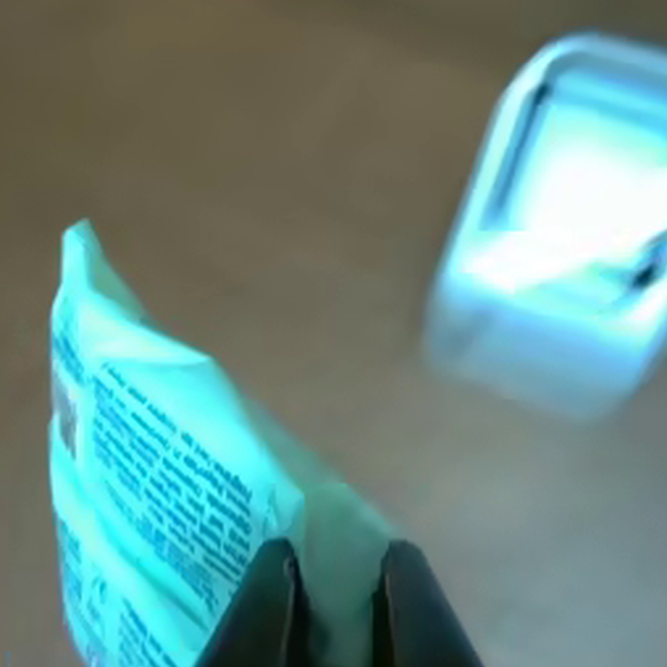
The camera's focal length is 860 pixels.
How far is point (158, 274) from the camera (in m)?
0.425
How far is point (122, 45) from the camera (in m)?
0.492
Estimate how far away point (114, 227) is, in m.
0.439
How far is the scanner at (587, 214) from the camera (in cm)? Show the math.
Actual span: about 16.3 cm
Edges: (521, 399), (647, 49)
Apparent span = sqrt((647 - 521)^2 + (399 - 49)^2) = 372 px
Depth = focal length * actual span / apparent span = 860 * 16.3 / 372 = 37.7 cm
